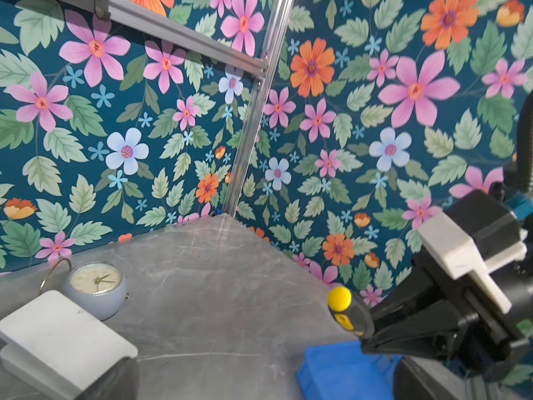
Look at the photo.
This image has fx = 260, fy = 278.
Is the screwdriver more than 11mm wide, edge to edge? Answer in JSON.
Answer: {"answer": true}
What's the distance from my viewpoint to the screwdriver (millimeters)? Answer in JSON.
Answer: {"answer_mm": 204}
